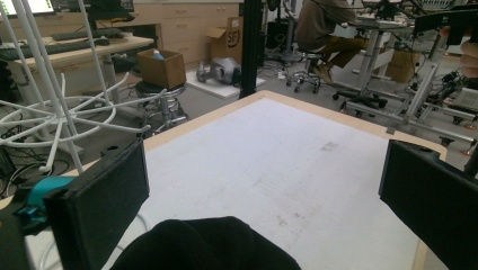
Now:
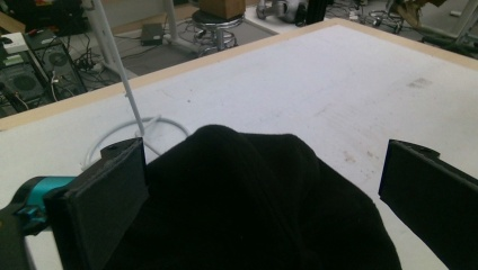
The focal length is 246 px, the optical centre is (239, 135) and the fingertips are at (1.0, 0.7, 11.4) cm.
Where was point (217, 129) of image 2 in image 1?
[171, 225]
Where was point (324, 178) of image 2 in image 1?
[258, 249]
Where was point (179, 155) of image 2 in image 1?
[142, 252]
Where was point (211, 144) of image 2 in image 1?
[169, 243]
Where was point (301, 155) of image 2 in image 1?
[238, 238]
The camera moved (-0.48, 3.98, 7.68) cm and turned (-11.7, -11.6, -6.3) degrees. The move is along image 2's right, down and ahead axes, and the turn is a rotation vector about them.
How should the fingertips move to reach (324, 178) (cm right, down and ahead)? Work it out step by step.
Same point in image 1: (258, 249)
Lens distortion: small
With the camera's turn undone = (258, 249) rotated by (11.7, 11.6, 6.3) degrees = (297, 199)
Shift in x = 297 − 324 = -27 px
Pixels from centre = 297 − 239 = 58 px
Depth = (focal length × move right − pixels from centre × move ahead) / shift = (246 × (-0.48) − 58 × 7.68) / (-27) = (-118.08 − 445.44) / (-27) = -563.52 / (-27) = 20.9 cm
Right of the camera = (x − centre x) × depth / focal length = (324 − 239) × 20.9 / 246 = 7.2 cm
Down from the camera = (y − centre y) × depth / focal length = (178 − 135) × 20.9 / 246 = 3.7 cm
From the fingertips = (right, down, depth) − fingertips = (7.2, 3.7, 20.9) − (1.0, 0.7, 11.4) = (6.2, 3.0, 9.5) cm
Between the fingers? no
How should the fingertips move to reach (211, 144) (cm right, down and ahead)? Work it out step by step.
Same point in image 1: (169, 243)
Lens distortion: small
With the camera's turn undone = (169, 243) rotated by (11.7, 11.6, 6.3) degrees = (216, 180)
Shift in y = 180 − 144 = 36 px
Pixels from centre = 180 − 135 = 45 px
Depth = (focal length × move down − pixels from centre × move ahead) / shift = (246 × 3.98 − 45 × 7.68) / 36 = (979.08 − 345.6) / 36 = 633.48 / 36 = 17.6 cm
Right of the camera = (x − centre x) × depth / focal length = (211 − 239) × 17.6 / 246 = -2.0 cm
Down from the camera = (y − centre y) × depth / focal length = (144 − 135) × 17.6 / 246 = 0.6 cm
From the fingertips = (right, down, depth) − fingertips = (-2.0, 0.6, 17.6) − (1.0, 0.7, 11.4) = (-3.0, -0.1, 6.2) cm
Between the fingers? no
